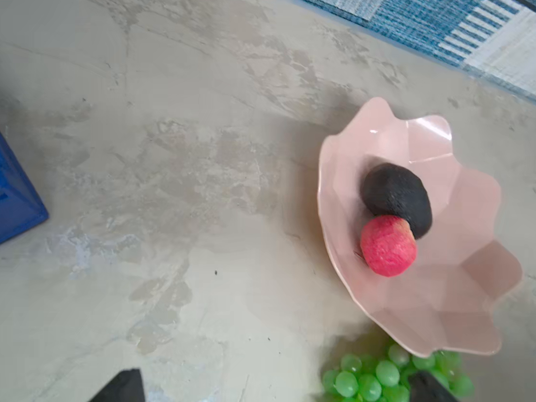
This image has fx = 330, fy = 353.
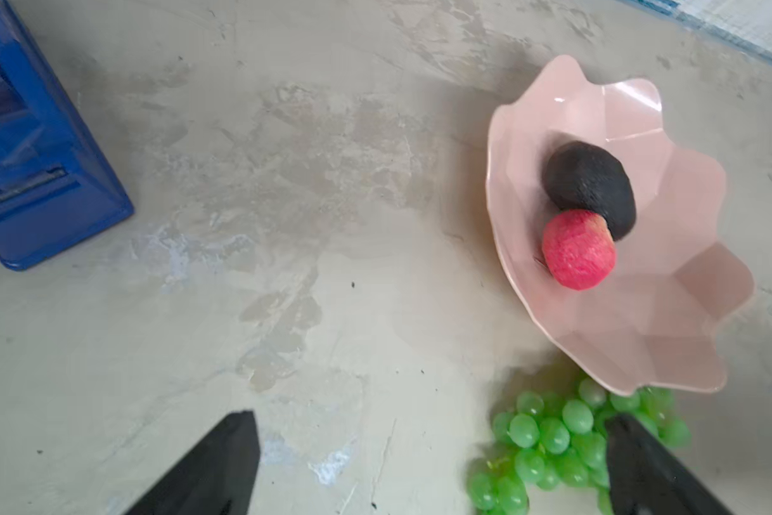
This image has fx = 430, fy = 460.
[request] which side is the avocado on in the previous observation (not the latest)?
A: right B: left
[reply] A: right
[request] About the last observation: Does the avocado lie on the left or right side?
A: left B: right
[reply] B: right
